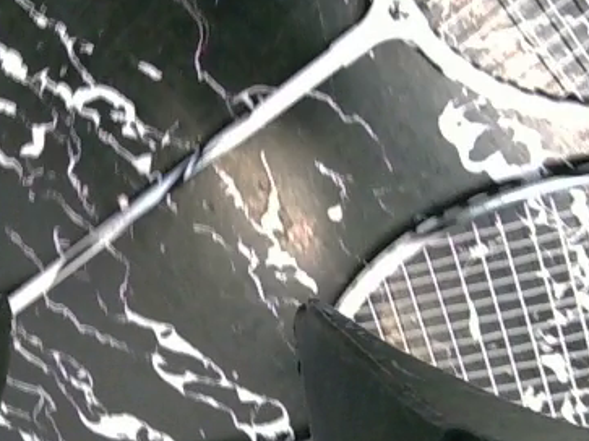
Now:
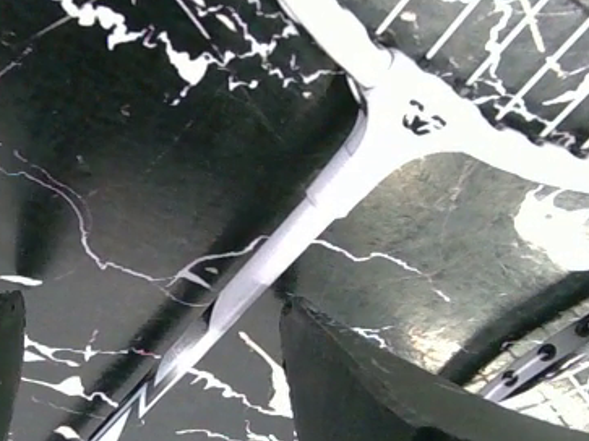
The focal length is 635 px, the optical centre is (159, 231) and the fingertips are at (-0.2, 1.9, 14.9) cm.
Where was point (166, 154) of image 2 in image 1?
[262, 12]
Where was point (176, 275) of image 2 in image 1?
[238, 94]
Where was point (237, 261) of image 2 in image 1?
[274, 93]
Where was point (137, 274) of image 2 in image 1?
[217, 88]
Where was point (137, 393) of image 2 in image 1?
[178, 175]
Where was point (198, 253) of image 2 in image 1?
[256, 82]
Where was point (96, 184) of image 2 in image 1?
[218, 19]
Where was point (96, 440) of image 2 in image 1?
[135, 208]
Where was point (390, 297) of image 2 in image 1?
[356, 153]
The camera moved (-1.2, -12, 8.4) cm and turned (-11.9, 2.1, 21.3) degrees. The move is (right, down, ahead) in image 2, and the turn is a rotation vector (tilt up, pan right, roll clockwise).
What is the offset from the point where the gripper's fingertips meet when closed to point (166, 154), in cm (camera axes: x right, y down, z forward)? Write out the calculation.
Match in image 1: (262, 12)
Lens distortion: small
Without the rotation = (262, 12) rotated by (11.9, -2.1, -21.3) degrees = (127, -167)
Disparity in y = -167 - 154 = -321 px
Pixels from centre = -167 - 231 = -398 px
Depth = (focal length × move down - pixels from centre × move ahead) / disparity = (635 × (-12) - (-398) × 8.4) / (-321) = (-7620 - (-3343.2)) / (-321) = -4276.8 / (-321) = 13.3 cm
Right of the camera = (x - centre x) × depth / focal length = (166 - 159) × 13.3 / 635 = 0.1 cm
Down from the camera = (y - centre y) × depth / focal length = (154 - 231) × 13.3 / 635 = -1.6 cm
Offset = (right, down, depth) - fingertips = (0.1, -1.6, 13.3) - (-0.2, 1.9, 14.9) = (0.3, -3.5, -1.6) cm
Between the fingers? no
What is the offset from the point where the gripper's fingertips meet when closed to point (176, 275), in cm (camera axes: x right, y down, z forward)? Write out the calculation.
Match in image 1: (238, 94)
Lens distortion: small
Without the rotation = (238, 94) rotated by (11.9, -2.1, -21.3) degrees = (135, -66)
Disparity in y = -66 - 275 = -341 px
Pixels from centre = -66 - 231 = -297 px
Depth = (focal length × move down - pixels from centre × move ahead) / disparity = (635 × (-12) - (-297) × 8.4) / (-341) = (-7620 - (-2494.8)) / (-341) = -5125.2 / (-341) = 15.0 cm
Right of the camera = (x - centre x) × depth / focal length = (176 - 159) × 15.0 / 635 = 0.4 cm
Down from the camera = (y - centre y) × depth / focal length = (275 - 231) × 15.0 / 635 = 1.0 cm
Offset = (right, down, depth) - fingertips = (0.4, 1.0, 15.0) - (-0.2, 1.9, 14.9) = (0.6, -0.9, 0.1) cm
Between the fingers? maybe
